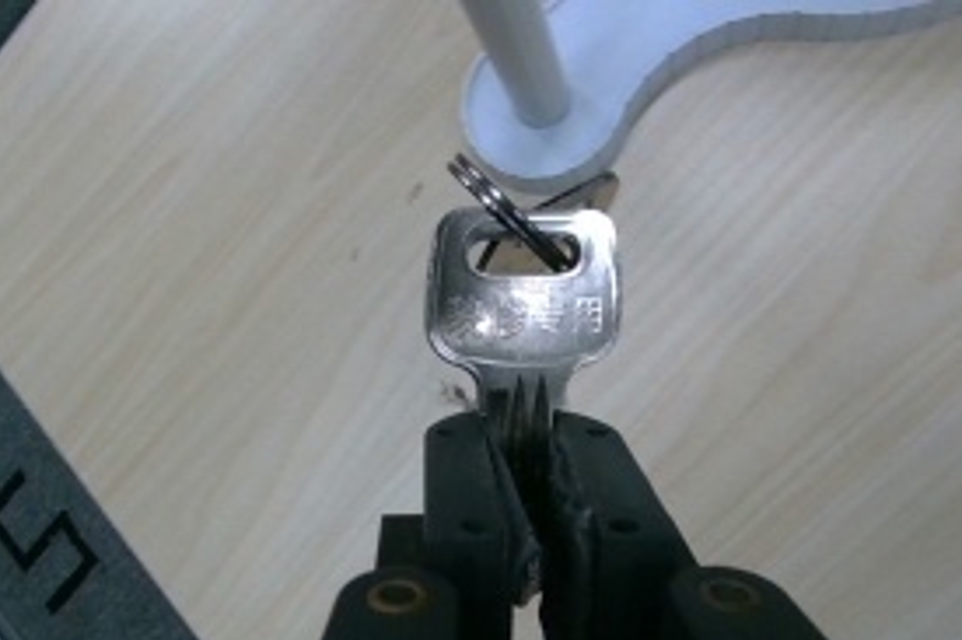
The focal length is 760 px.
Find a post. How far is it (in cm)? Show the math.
Pixel: (519, 78)
Endpoints: (493, 69), (550, 41)
Size in the image = √((550 - 493)² + (69 - 41)²) = 64 px
Physical size ≈ 1.8 cm
Depth = focal length × physical size / size in the image = 760 × 1.8 / 64 = 21.4 cm
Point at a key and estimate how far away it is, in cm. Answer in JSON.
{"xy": [519, 316], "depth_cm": 11.4}
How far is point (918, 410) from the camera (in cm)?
24.1
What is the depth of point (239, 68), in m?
0.32
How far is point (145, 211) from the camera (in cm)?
32.6
